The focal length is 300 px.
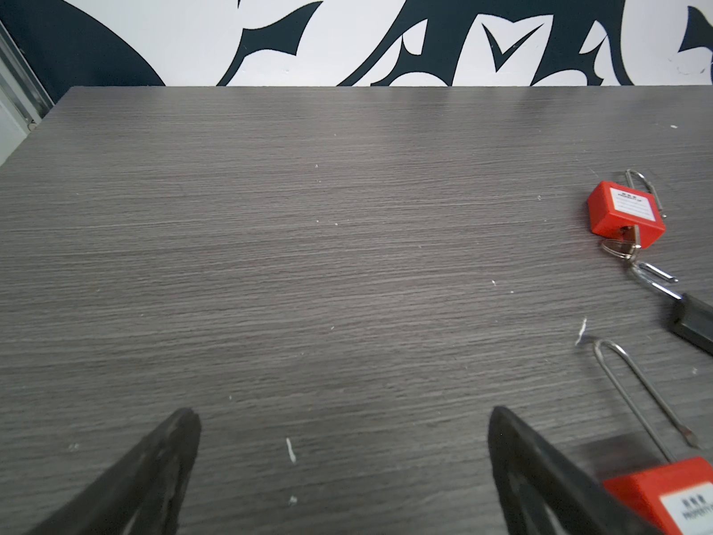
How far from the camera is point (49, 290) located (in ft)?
0.592

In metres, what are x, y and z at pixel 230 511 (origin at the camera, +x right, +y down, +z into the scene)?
(-0.055, 0.098, 0.130)

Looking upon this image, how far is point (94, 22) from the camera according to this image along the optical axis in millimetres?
303

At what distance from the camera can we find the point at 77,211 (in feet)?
0.727

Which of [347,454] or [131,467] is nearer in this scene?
[131,467]

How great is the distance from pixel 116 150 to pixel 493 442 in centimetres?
35.9

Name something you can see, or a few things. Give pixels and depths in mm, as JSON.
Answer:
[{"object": "silver key", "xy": [637, 236], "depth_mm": 231}]

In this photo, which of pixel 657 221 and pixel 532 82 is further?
pixel 532 82

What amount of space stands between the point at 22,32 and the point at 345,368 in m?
0.481

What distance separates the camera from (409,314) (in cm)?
19.5

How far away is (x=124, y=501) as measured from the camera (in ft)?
0.213

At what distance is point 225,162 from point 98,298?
15.0 centimetres

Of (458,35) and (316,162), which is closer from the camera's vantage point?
(316,162)

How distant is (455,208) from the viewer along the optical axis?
0.852 ft

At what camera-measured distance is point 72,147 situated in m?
0.266

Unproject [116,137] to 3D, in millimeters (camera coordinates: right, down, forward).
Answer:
(-242, -122, 281)

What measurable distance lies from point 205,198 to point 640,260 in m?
0.344

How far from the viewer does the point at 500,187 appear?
0.281 meters
